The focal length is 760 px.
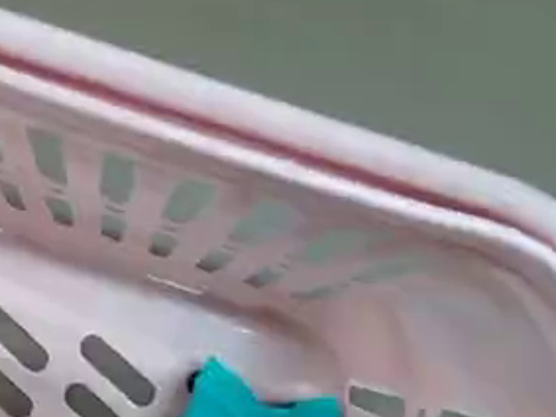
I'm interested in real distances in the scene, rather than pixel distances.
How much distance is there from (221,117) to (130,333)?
0.514 ft

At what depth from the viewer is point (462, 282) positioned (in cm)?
16.7

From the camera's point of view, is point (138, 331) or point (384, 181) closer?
point (384, 181)

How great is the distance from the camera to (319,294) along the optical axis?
240mm

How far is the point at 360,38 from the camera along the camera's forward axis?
309 mm

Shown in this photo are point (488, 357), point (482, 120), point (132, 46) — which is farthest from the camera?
point (482, 120)

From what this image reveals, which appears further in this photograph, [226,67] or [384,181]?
[226,67]

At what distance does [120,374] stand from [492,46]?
0.193m

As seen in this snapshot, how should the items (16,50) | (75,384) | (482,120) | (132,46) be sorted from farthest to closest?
(482,120) > (132,46) > (75,384) > (16,50)

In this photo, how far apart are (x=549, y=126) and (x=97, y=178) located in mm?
207

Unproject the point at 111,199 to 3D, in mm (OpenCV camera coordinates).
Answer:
(-43, -2, 193)

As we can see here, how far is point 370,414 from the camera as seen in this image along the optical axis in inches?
9.72

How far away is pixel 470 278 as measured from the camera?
162mm

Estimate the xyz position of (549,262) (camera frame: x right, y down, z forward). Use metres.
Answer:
(0.047, 0.010, 0.143)

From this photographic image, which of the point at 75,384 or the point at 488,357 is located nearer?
the point at 488,357

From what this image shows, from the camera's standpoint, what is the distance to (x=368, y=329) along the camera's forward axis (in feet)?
0.791

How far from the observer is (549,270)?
0.472ft

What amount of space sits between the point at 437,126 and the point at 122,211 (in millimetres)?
152

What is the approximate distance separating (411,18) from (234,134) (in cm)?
19.7

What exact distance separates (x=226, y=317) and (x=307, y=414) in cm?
4.6

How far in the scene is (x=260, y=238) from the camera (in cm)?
19.0

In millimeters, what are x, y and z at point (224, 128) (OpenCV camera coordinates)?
(-10, -14, 135)

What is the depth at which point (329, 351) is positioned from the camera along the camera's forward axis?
10.82 inches
